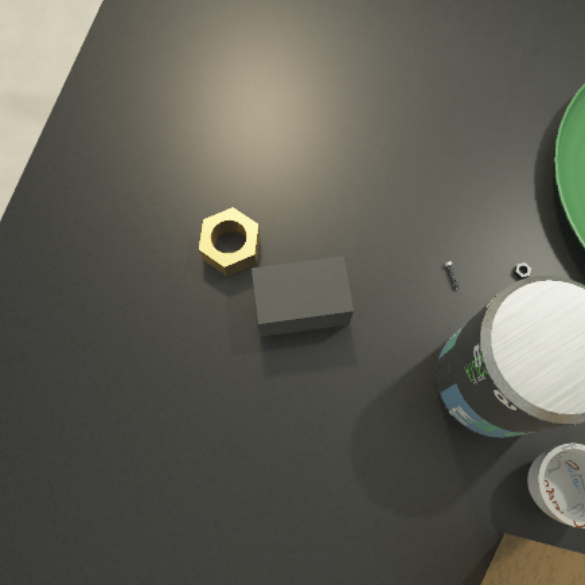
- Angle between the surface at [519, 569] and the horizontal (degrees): 90
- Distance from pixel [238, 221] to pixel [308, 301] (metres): 0.080
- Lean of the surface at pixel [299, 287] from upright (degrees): 90
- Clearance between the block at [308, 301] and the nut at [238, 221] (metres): 0.013
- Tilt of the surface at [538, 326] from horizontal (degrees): 0
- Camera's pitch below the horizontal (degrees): 73
